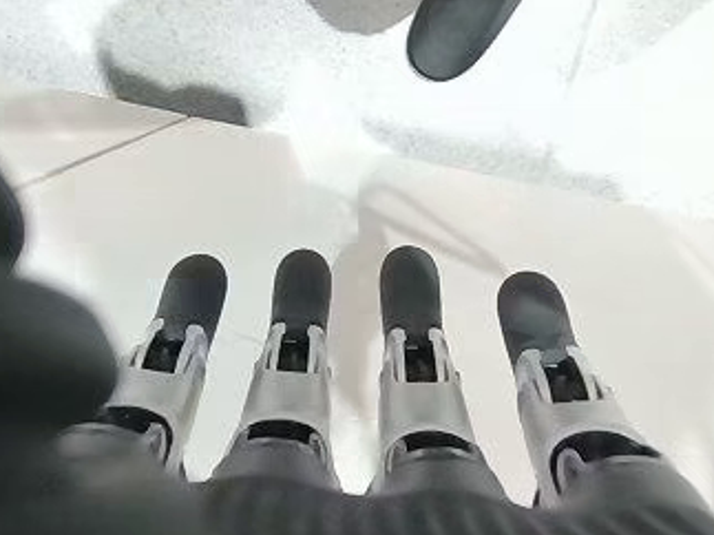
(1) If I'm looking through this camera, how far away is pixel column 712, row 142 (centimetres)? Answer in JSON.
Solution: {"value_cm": 57.1}
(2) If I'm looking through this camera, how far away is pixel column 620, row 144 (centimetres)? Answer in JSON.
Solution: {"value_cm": 57.3}
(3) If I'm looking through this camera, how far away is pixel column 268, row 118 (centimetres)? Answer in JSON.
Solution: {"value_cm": 56.7}
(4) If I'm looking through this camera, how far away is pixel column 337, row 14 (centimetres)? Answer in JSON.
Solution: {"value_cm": 54.1}
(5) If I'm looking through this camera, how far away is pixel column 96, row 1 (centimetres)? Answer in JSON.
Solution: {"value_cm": 53.8}
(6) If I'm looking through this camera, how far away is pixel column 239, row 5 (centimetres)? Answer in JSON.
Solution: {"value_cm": 53.9}
